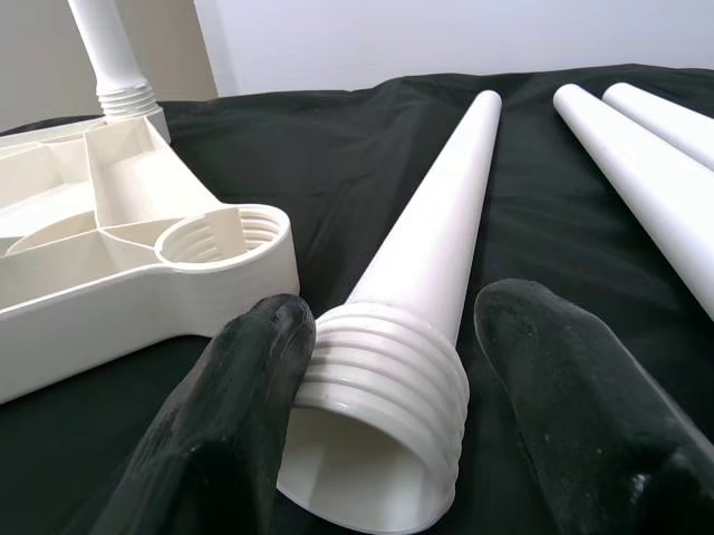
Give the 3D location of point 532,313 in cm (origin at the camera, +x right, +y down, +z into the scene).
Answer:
(3.1, 0.9, 7.8)

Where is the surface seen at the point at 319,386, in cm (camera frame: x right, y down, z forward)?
(-0.8, 2.5, 9.2)

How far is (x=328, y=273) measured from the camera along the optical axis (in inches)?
8.51

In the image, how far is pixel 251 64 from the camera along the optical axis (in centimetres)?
63.7

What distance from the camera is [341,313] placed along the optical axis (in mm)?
111

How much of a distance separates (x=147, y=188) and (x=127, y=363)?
187 mm

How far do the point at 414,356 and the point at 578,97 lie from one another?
358 millimetres

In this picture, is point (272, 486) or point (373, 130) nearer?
point (272, 486)

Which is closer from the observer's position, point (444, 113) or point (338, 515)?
point (338, 515)

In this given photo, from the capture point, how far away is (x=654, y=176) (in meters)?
0.222

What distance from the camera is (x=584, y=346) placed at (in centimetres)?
6.6

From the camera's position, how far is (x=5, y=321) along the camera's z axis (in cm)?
14.2

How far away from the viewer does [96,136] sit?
1.241ft

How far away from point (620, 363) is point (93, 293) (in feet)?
0.508

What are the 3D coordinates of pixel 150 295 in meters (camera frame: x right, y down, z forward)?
(-0.075, 0.012, 0.163)

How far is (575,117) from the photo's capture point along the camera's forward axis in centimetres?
34.1

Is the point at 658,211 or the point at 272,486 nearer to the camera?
the point at 272,486

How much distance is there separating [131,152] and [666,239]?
40.4 centimetres

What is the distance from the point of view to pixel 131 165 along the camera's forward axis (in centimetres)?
38.0

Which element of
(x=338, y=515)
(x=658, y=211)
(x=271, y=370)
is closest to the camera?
(x=271, y=370)

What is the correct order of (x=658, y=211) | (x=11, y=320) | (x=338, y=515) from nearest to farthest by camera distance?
(x=338, y=515)
(x=11, y=320)
(x=658, y=211)

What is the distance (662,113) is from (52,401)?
38.4cm
